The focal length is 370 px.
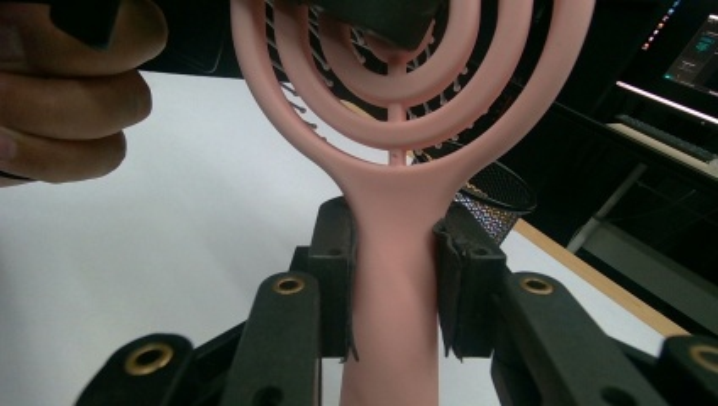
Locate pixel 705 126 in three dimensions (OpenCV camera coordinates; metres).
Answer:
(1.157, -0.256, 1.221)

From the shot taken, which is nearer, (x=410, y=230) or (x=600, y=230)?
(x=410, y=230)

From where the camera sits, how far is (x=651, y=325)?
38.4 centimetres

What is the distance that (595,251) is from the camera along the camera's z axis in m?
1.516

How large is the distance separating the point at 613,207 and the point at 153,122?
164.2cm

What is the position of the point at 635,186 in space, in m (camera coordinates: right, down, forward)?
(1.067, -0.061, 1.403)

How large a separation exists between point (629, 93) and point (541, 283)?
163.0cm

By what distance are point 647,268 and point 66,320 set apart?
178.4 cm

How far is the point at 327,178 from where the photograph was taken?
376mm

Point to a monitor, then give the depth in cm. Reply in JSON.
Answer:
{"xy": [695, 51], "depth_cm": 120.5}

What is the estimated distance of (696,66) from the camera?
3.961 ft

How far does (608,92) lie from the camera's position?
1352 millimetres

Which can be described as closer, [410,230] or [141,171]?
[410,230]

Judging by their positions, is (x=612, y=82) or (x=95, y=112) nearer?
(x=95, y=112)

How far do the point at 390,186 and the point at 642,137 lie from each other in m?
1.349

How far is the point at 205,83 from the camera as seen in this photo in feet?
1.524

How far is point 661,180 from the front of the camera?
135.0 cm

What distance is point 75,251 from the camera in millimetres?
203
